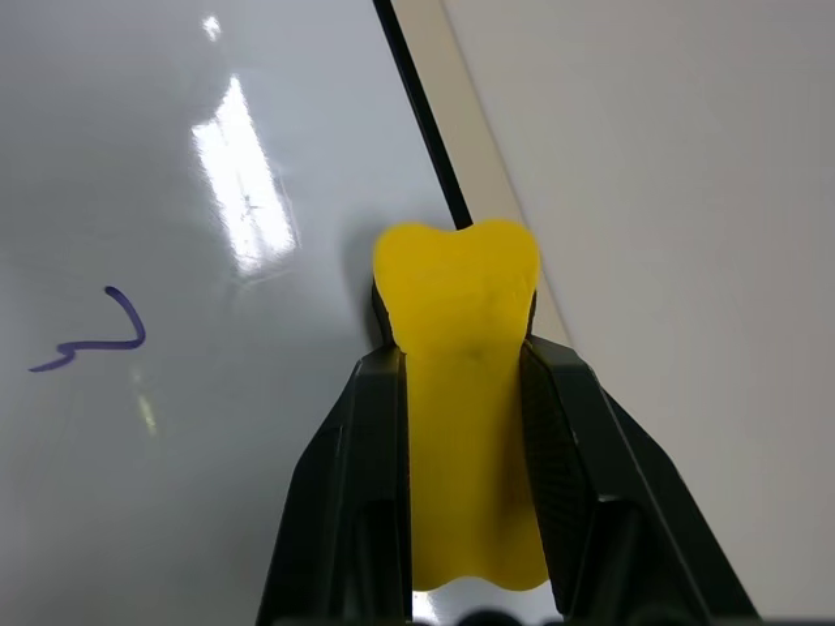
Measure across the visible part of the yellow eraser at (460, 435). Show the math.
Actual span: about 6.3 cm
Opposite edges: (456, 231), (464, 576)
Apparent span = sqrt((464 - 456)^2 + (576 - 231)^2) = 345 px
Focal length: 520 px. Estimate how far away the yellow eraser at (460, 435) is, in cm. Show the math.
Distance = focal length * actual span / apparent span = 520 * 6.3 / 345 = 9.5 cm
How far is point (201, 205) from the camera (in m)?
0.102
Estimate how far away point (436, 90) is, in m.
0.116
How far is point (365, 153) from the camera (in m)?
0.110
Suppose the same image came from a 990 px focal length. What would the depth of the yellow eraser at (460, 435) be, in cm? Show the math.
Distance = focal length * actual span / apparent span = 990 * 6.3 / 345 = 18.1 cm
